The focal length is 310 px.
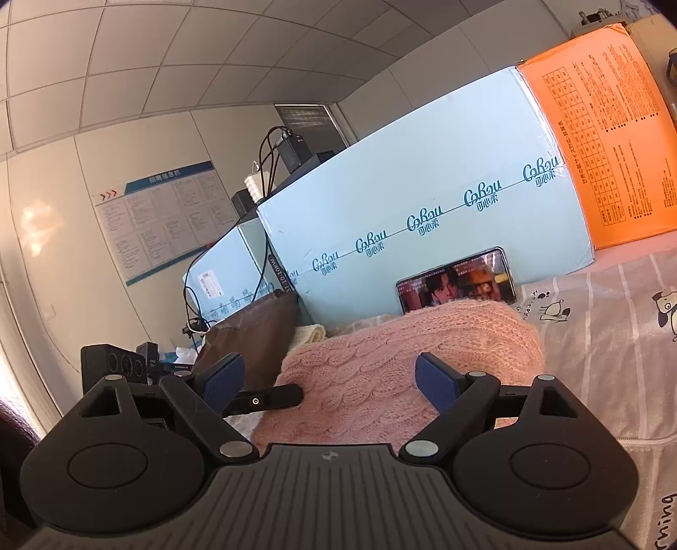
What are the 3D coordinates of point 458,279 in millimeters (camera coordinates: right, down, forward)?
(174, -3, 396)

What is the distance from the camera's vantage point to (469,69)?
2917 mm

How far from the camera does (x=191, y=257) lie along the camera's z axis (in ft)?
7.754

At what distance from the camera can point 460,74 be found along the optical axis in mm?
3009

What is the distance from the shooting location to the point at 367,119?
402.4cm

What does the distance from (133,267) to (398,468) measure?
2445mm

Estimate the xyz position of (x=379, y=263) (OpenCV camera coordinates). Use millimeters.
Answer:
(77, -27, 462)

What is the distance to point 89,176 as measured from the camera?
1.850 metres

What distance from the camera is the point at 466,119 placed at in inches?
13.08

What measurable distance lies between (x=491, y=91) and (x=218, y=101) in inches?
125.89

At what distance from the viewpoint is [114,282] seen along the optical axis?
1.897 m

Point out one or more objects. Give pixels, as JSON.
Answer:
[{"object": "sweater", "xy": [381, 363]}]

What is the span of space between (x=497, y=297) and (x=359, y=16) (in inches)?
121.68

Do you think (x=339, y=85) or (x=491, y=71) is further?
(x=339, y=85)

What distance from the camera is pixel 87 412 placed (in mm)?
61

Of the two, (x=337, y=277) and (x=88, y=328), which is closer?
(x=337, y=277)

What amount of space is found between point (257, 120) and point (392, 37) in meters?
1.861

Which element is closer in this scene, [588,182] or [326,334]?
[588,182]
